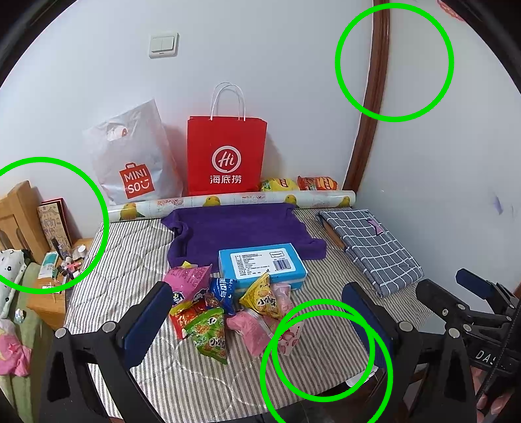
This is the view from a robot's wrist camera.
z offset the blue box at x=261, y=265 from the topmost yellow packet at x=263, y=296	7.1 cm
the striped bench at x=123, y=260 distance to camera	38.7 cm
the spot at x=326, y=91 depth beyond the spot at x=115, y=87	22.0 cm
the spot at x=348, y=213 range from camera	64.9 cm
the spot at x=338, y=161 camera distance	83.7 cm
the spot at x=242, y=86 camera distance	56.3 cm
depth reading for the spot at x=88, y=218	61.4 cm
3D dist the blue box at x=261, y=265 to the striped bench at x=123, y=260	32.6 cm
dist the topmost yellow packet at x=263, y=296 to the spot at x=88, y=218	79.0 cm
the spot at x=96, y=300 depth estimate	27.9 cm
